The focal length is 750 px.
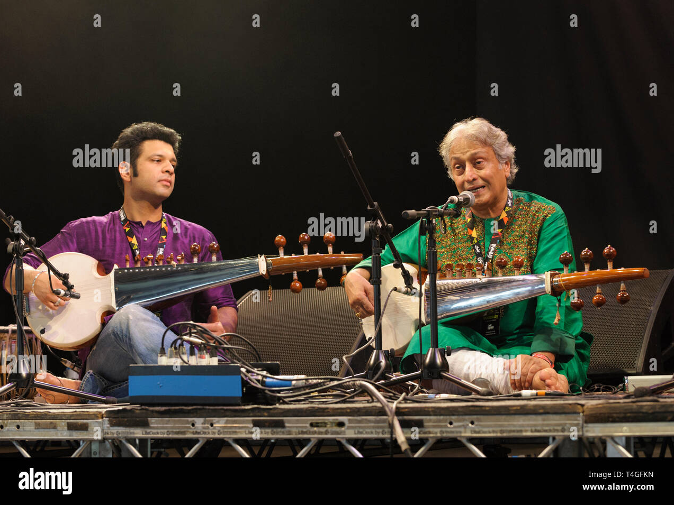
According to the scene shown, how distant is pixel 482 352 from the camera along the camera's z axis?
2858 millimetres

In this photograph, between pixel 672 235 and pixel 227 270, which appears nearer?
pixel 227 270

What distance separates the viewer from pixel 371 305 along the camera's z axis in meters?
2.97

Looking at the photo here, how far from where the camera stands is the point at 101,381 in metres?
2.87

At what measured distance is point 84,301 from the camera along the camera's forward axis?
124 inches

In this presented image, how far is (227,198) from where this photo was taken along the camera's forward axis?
457cm

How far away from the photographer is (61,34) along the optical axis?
15.1 feet

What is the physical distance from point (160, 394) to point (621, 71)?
3.06 meters

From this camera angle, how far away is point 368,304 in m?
2.97

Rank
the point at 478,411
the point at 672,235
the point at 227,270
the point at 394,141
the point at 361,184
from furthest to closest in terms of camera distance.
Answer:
the point at 394,141
the point at 672,235
the point at 227,270
the point at 361,184
the point at 478,411

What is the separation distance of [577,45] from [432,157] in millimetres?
1024

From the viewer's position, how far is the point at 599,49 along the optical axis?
13.2 feet

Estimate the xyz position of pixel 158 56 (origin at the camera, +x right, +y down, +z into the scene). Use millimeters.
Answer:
(-1093, -1200, 4612)

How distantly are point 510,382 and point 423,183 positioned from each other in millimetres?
2045

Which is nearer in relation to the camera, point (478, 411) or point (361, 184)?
point (478, 411)

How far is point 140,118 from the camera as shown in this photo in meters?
4.59

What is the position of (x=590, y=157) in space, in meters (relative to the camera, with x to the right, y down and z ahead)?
(1.36, -0.51, 4.04)

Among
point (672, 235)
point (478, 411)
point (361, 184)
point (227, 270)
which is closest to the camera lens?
point (478, 411)

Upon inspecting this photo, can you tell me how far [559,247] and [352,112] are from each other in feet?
6.24

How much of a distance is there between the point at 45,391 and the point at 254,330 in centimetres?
160

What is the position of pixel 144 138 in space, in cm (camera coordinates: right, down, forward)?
(-95, -56, 371)

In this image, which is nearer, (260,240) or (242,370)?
(242,370)
